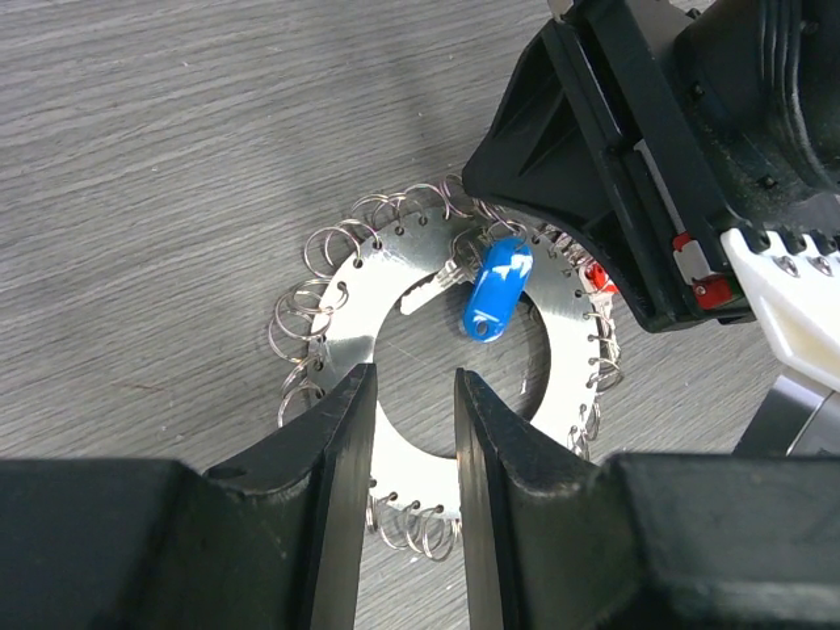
Ignoring sideways offset, the blue-capped key seen at [505, 269] is ahead of the fingertips along the gripper's axis by 7.6 centimetres.
The lateral move that lines the hand up with the blue-capped key seen at [505, 269] is 3.9 centimetres to the right.
